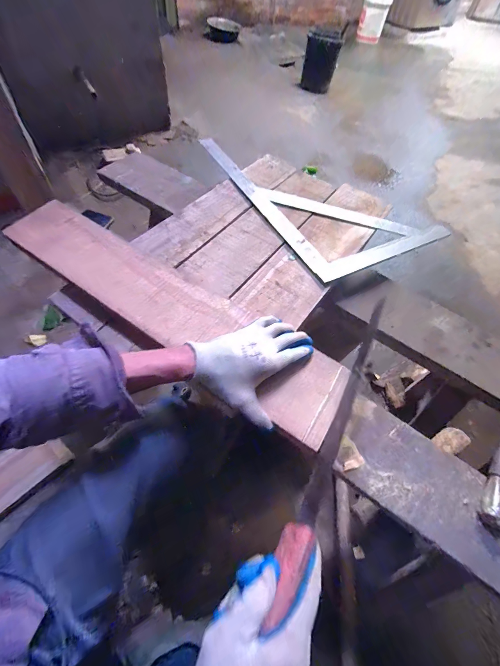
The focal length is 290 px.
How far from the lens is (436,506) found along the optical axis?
1.349 ft

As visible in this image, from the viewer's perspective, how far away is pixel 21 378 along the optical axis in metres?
0.295

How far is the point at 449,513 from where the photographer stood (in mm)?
409

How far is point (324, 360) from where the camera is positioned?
17.54 inches

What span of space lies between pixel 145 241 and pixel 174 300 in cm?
20.7

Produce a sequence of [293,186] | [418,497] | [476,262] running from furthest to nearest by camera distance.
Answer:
[476,262], [293,186], [418,497]

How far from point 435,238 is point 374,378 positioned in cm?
54.2

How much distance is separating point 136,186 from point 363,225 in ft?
1.878

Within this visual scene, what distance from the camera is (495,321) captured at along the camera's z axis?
4.646 feet

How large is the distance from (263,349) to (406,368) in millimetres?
886

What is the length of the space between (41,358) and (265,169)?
712 mm

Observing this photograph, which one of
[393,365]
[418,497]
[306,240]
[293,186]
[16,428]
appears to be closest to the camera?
[16,428]

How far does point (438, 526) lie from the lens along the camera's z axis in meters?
0.397

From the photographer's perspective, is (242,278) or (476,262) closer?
(242,278)

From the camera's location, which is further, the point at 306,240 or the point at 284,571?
the point at 306,240

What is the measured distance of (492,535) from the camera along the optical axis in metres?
0.395

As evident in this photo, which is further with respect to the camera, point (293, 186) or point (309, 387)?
point (293, 186)

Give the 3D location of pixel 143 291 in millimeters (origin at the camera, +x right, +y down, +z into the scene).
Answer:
(-178, -69, 490)

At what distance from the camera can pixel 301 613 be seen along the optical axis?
0.774ft

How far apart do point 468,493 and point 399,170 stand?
7.209ft

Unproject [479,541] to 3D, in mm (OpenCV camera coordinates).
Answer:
(310, 282, 393)

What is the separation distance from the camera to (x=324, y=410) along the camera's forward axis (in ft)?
1.328

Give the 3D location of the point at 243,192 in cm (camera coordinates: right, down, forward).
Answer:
(-1.5, -35.0, 72.3)
